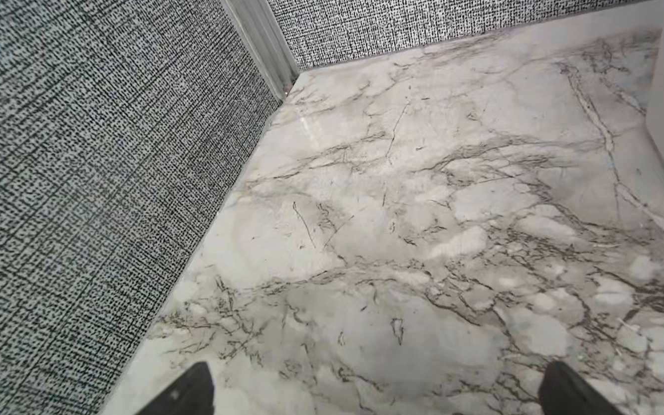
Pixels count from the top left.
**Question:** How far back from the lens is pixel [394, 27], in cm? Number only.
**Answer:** 45.2

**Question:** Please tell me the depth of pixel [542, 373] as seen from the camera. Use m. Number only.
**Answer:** 0.163

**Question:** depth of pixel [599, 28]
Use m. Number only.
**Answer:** 0.301

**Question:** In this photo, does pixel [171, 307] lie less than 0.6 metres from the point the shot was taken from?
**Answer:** Yes

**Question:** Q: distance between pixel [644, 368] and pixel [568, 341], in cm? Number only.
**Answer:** 3.3

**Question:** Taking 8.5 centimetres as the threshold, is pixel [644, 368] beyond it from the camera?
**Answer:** Yes

